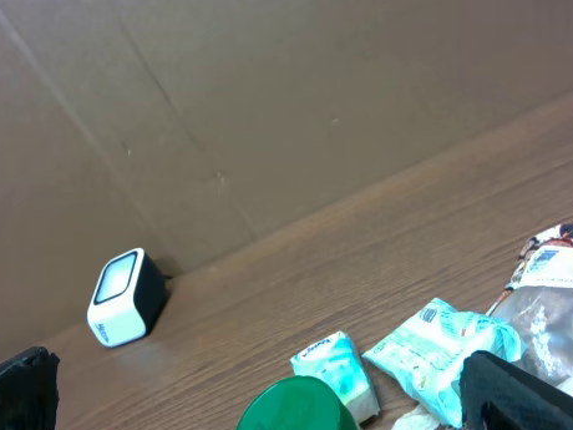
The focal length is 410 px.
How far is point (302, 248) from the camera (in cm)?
55.6
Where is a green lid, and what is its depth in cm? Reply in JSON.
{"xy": [295, 416], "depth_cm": 21.7}
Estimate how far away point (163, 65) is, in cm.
55.4
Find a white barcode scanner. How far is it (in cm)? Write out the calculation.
Pixel: (127, 303)
Edge pixels: (89, 323), (161, 275)
Span in the image = √((161 - 89)² + (323 - 275)²) = 87 px
True span ≈ 12.3 cm
Distance from the camera = focal length × true span / span in the image = 410 × 12.3 / 87 = 58.0 cm
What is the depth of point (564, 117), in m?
0.487
